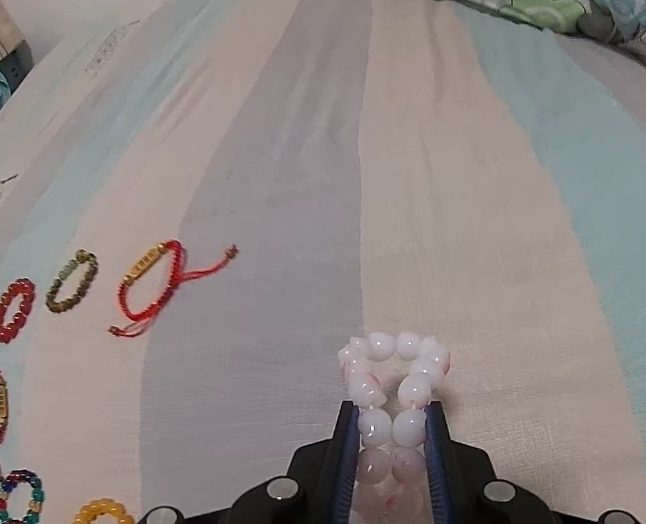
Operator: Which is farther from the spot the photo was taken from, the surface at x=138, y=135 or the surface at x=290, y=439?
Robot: surface at x=138, y=135
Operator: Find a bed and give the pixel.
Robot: x=513, y=221
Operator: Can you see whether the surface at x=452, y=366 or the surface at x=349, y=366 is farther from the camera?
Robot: surface at x=452, y=366
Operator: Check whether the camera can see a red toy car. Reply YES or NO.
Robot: NO.
